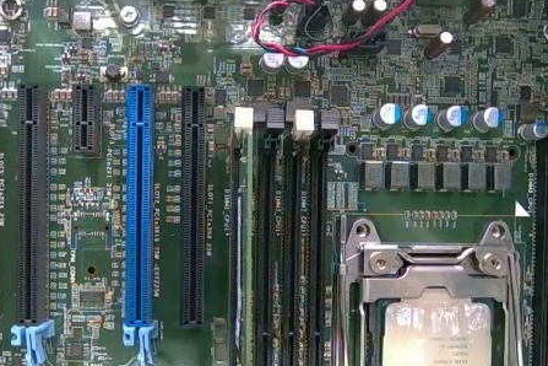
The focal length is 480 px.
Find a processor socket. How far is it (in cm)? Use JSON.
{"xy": [428, 316], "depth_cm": 18.9}
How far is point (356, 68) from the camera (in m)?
0.19
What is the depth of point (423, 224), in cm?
19.4
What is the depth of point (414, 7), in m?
0.19
